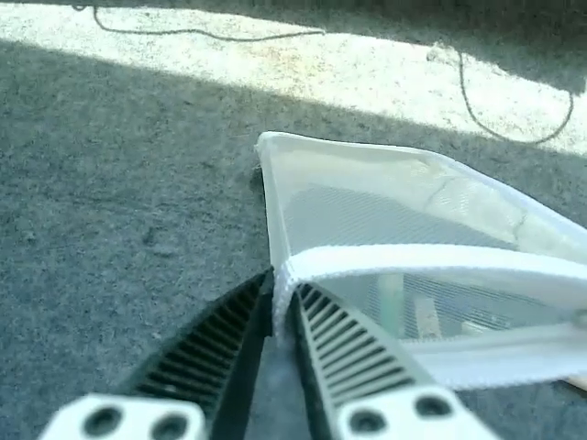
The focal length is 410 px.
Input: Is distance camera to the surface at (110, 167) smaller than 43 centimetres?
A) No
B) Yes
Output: B)
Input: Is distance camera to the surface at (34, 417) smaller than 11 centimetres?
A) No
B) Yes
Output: A)
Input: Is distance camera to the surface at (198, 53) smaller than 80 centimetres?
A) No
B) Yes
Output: B)
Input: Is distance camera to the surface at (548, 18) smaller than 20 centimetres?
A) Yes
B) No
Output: B)
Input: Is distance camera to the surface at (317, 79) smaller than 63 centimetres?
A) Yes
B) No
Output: A)
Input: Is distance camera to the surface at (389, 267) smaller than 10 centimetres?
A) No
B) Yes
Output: A)
